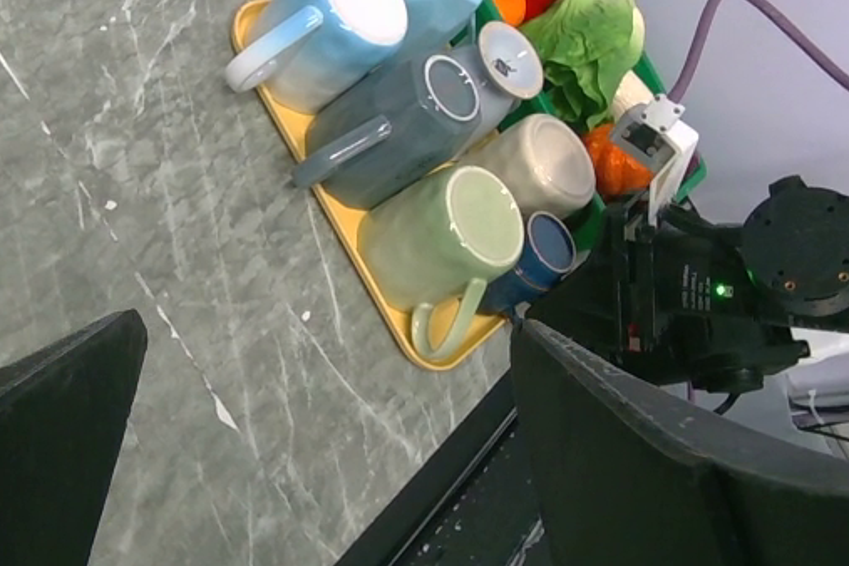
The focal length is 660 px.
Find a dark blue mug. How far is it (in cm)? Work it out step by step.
Pixel: (546, 257)
Edge pixels: (507, 313), (562, 223)
Size in the image = √((562 − 507)² + (313 − 223)²) = 105 px
True size ≈ 8.0 cm
Depth = focal length × true size / size in the image = 660 × 8.0 / 105 = 50.3 cm
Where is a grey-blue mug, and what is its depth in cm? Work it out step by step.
Pixel: (409, 114)
Edge pixels: (298, 186), (473, 77)
Size in the image = √((473 − 298)² + (186 − 77)²) = 206 px
True size ≈ 13.5 cm
Depth = focal length × true size / size in the image = 660 × 13.5 / 206 = 43.3 cm
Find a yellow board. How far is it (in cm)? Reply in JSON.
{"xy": [293, 123], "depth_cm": 48.0}
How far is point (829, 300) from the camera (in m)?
0.332
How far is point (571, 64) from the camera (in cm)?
56.4
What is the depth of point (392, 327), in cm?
47.0
